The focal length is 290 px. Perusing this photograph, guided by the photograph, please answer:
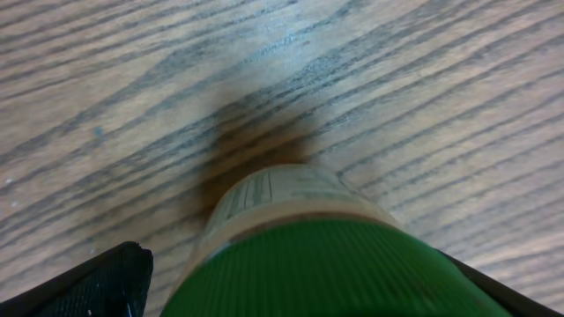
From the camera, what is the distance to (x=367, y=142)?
0.372 feet

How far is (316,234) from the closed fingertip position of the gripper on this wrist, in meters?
0.039

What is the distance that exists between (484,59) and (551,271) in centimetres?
10.0

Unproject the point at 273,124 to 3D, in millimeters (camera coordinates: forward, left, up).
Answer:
(110, 4, 13)

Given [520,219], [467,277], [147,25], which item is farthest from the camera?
[520,219]

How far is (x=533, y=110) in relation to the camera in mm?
116

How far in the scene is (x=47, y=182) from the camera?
0.354 ft

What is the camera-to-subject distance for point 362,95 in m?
0.111

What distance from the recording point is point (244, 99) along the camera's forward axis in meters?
0.108

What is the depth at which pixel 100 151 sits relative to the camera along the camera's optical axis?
108mm

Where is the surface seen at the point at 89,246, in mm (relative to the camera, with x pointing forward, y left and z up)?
(113, 77, -34)

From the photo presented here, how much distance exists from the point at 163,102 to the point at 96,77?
25 mm

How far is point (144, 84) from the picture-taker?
0.345ft

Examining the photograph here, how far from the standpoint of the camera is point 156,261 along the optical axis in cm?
11.5

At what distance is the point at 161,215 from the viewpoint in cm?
11.3

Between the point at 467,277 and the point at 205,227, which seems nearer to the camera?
the point at 467,277

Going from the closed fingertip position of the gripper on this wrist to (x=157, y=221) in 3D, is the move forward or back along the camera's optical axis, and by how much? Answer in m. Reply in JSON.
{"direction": "forward", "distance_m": 0.018}

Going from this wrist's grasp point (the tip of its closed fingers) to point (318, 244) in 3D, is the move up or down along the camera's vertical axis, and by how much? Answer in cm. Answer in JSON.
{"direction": "up", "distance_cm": 1.7}

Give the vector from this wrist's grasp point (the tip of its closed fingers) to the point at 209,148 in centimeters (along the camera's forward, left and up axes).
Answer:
(1.5, 2.8, 3.8)

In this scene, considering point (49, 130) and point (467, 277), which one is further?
point (49, 130)

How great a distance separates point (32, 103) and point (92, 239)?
0.055 m

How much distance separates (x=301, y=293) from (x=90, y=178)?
3.93 inches

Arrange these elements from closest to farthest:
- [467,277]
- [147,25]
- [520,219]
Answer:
[467,277] < [147,25] < [520,219]

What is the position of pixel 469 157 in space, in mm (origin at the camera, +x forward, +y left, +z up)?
(117, -76, 1)

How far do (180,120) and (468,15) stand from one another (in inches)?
4.61

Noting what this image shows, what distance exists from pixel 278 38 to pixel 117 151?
0.243 ft

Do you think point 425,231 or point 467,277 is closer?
point 467,277
